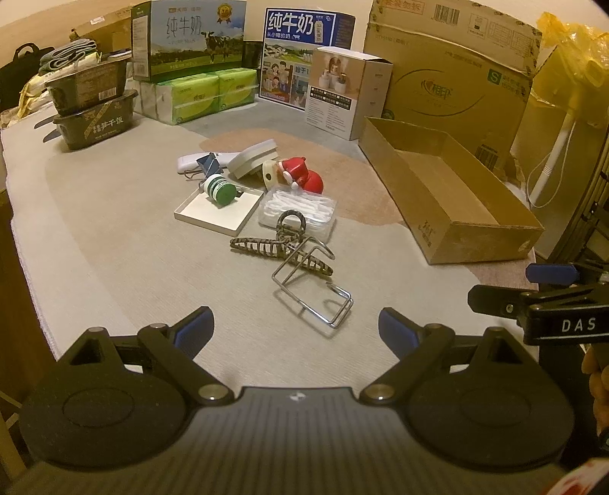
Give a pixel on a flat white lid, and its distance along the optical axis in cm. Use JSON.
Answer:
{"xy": [217, 208], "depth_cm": 35.0}

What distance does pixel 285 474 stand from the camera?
37 mm

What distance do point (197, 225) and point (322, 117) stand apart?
0.40 m

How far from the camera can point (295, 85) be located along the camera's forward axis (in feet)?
2.18

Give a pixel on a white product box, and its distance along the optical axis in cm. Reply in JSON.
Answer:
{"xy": [346, 91], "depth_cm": 51.3}

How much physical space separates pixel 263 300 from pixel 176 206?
183 millimetres

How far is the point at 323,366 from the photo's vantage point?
21.9cm

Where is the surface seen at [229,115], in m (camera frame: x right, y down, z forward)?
(-0.157, -0.294, 0.608)

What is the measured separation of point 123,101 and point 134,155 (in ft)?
0.55

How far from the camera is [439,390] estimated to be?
55 millimetres

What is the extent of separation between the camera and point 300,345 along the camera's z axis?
0.756 feet

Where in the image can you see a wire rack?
(306, 306)

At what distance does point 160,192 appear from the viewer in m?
0.36

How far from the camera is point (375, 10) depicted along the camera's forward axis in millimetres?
482

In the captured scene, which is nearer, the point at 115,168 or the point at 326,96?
the point at 115,168

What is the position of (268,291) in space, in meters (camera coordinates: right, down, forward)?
(-0.027, 0.048, 0.269)

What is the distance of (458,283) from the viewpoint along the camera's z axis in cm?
30.3

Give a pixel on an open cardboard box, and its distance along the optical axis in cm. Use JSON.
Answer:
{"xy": [476, 236], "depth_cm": 29.5}

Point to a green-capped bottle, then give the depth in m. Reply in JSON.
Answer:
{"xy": [219, 189], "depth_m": 0.335}

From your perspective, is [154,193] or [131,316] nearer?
[131,316]

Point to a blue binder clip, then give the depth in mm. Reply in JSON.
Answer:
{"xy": [208, 164], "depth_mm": 369}

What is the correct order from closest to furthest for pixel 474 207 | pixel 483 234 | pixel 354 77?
pixel 483 234 < pixel 474 207 < pixel 354 77

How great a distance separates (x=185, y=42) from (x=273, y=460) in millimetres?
712
